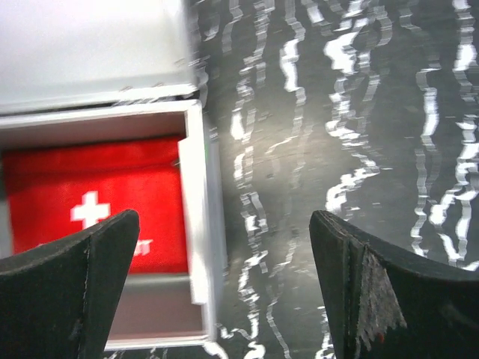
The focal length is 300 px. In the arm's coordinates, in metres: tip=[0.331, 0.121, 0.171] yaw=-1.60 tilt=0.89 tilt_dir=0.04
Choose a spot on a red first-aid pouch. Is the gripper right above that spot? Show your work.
Red first-aid pouch: at (65, 188)
Spot straight below the gripper: (241, 199)
Gap right in the picture ≈ -0.168 m
Gap up in the picture ≈ 0.011 m
Picture right, in the arm's axes = (cos(yaw), sin(yaw)) = (cos(-1.60), sin(-1.60)) = (-0.029, -1.000)
Picture up, in the arm's axes = (-sin(yaw), cos(yaw)) = (1.000, -0.029)
Move = gap right × picture right + gap up × picture up = -0.168 × (-0.029, -1.000) + 0.011 × (1.000, -0.029) = (0.016, 0.168) m
Goal = tip + move = (0.331, 0.121) + (0.016, 0.168) = (0.347, 0.289) m
Distance to move = √(0.016² + 0.168²) = 0.169 m
Lined up (within 0.02 m)? 0.169 ≥ 0.02, so no
